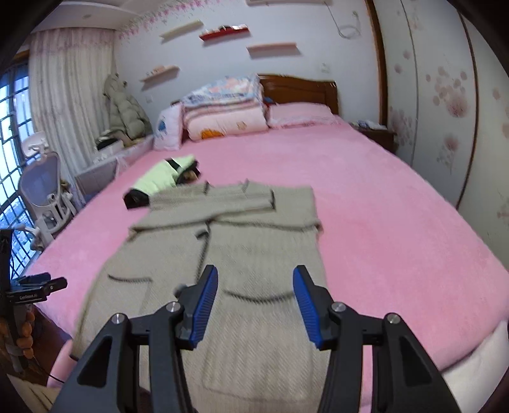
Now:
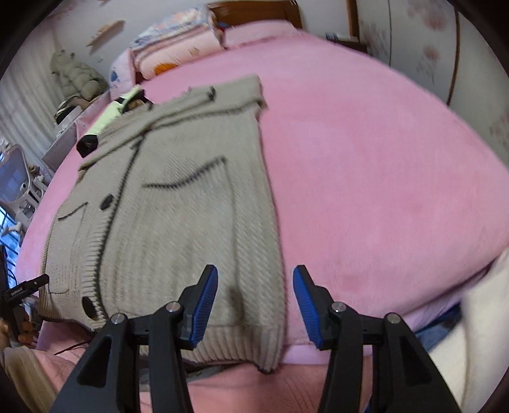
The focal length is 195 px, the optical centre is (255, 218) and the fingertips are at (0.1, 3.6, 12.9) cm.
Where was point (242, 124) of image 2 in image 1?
[308, 252]
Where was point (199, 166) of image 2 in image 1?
[280, 292]
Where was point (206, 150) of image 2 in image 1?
[282, 275]
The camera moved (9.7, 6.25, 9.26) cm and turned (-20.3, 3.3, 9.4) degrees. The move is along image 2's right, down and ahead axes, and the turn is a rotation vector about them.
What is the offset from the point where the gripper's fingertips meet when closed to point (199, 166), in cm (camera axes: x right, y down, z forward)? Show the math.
Same point in image 1: (280, 292)
Lens distortion: too large to triangulate
Depth by eye ≈ 22.3 cm
Right of the camera ≈ -6.8 cm
Down from the camera ≈ -6.2 cm
From the fingertips = (right, down, depth) - fingertips = (-6.8, -6.2, 22.3) - (0.1, 3.6, 12.9) = (-6.9, -9.8, 9.4) cm
Between the fingers? no
